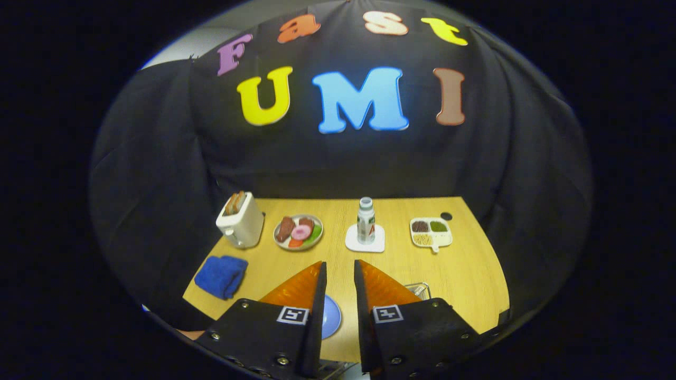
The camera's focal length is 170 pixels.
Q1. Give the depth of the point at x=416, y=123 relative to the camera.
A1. 54.1 cm, roughly.

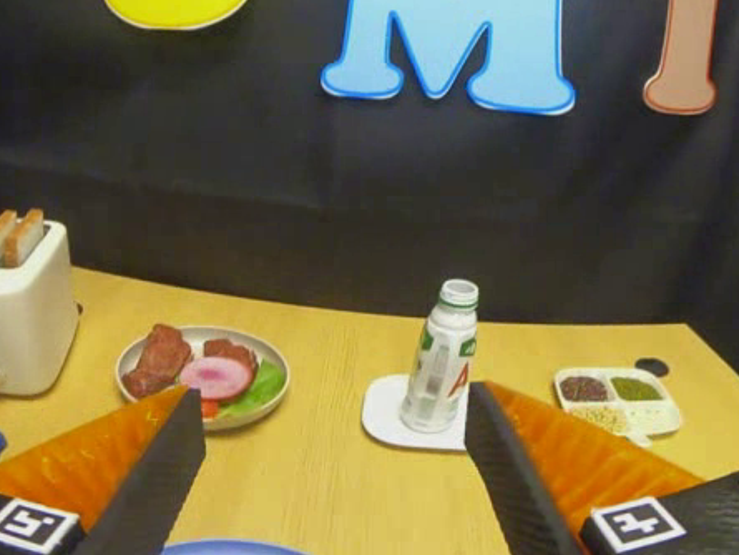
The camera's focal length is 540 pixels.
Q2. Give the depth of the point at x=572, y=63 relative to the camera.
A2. 50.0 cm, roughly.

